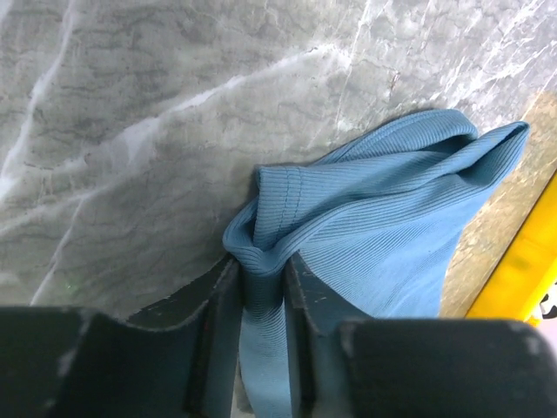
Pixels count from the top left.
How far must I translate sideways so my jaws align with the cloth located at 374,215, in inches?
2.2 in right
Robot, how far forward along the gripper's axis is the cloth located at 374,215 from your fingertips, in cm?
3.1 cm
